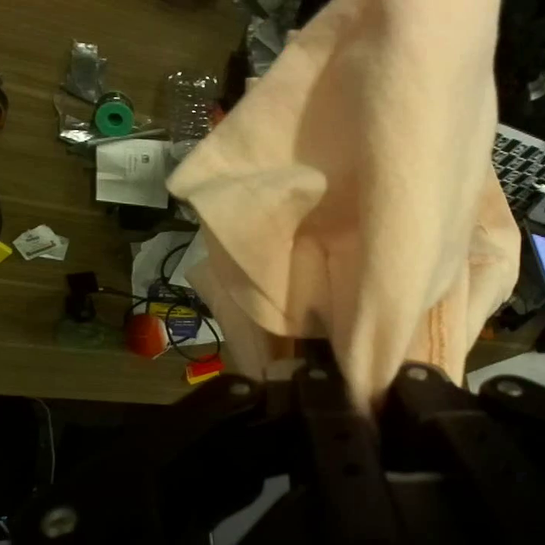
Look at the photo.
[request] What's the minimum gripper opening that fits around the red ball?
[reply] 7.2cm
[request] camera to the red ball distance pls
[reply] 97.9cm
[request] How much is the distance from the peach cloth at (399, 151) to the red ball at (145, 334)?
[reply] 89.0cm
[request] i need the depth for the peach cloth
[reply] 12.1cm
